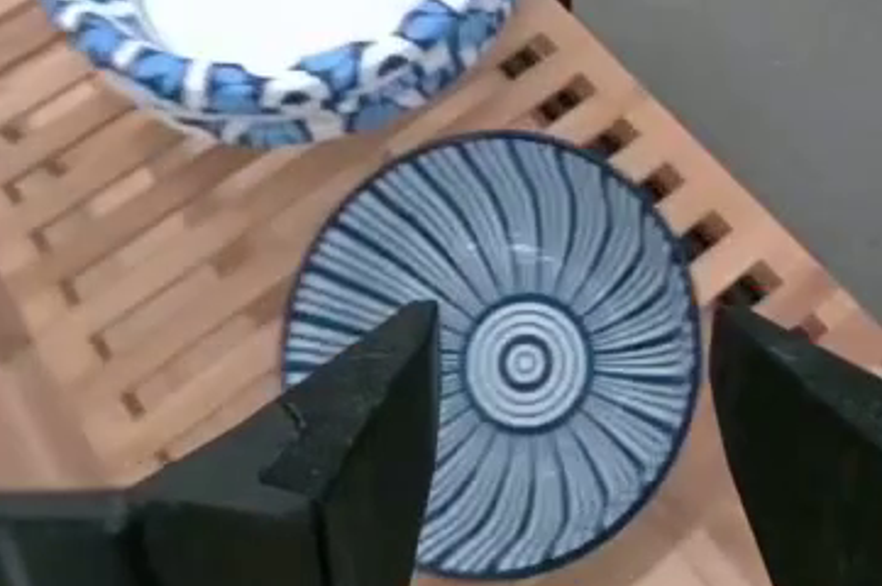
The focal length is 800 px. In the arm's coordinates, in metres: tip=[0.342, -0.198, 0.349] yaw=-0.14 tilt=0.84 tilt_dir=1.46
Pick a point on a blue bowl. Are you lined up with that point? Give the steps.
Blue bowl: pixel (499, 225)
Going straight down, the gripper lands at: (564, 479)
Gap right in the image ≈ -0.018 m
Gap up in the image ≈ 0.071 m
Image right, in the arm's axes = (cos(yaw), sin(yaw)) = (cos(-0.14), sin(-0.14)) = (0.990, -0.140)
Image up, in the arm's axes = (-sin(yaw), cos(yaw)) = (0.140, 0.990)
Move = gap right · image right + gap up · image up = -0.018 · (0.990, -0.140) + 0.071 · (0.140, 0.990) = (-0.008, 0.073) m
New position = tip + move = (0.342, -0.198) + (-0.008, 0.073) = (0.334, -0.125) m
Length of the move = √((-0.008)² + 0.073²) = 0.073 m
Lined up (within 0.02 m)? 0.073 ≥ 0.02, so no
